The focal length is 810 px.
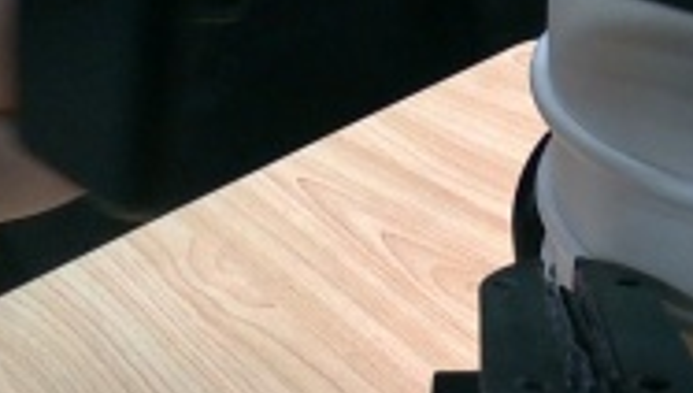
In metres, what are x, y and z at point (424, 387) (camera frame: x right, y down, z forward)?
(0.027, 0.066, 0.276)

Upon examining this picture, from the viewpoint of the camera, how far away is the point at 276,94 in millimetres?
1227

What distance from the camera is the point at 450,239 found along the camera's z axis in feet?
1.137

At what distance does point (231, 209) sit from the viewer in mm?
412

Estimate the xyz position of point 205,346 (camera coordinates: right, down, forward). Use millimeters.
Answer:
(-54, 59, 324)

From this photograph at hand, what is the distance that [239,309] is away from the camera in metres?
0.340

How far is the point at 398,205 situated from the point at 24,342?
16.7 cm

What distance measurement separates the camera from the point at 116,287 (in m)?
0.375

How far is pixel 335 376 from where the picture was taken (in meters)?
0.291

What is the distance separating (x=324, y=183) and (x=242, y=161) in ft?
2.710

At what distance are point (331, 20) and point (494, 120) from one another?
2.770ft

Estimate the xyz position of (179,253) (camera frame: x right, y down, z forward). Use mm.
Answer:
(-74, 27, 387)

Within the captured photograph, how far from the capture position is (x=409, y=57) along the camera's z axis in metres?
1.325

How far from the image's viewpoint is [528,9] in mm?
1401

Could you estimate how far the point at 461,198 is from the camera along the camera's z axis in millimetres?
371
